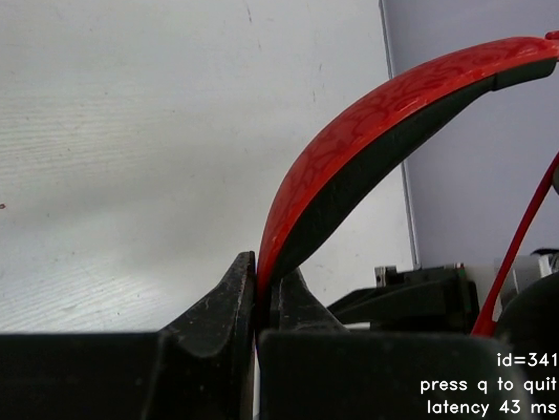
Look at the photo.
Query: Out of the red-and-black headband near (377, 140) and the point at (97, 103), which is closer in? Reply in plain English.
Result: The red-and-black headband near (377, 140) is closer to the camera.
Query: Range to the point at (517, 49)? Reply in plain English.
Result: Somewhere near 0.095 meters.
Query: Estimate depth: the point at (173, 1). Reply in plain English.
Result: Looks like 0.418 meters.
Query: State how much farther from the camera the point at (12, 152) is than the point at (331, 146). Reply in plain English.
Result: Roughly 0.224 meters.
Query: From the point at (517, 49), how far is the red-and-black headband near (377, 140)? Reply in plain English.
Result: I'd say 0.038 meters.
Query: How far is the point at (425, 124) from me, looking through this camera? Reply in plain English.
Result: That's 0.098 meters.
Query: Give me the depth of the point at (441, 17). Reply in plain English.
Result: 0.657 meters, roughly.
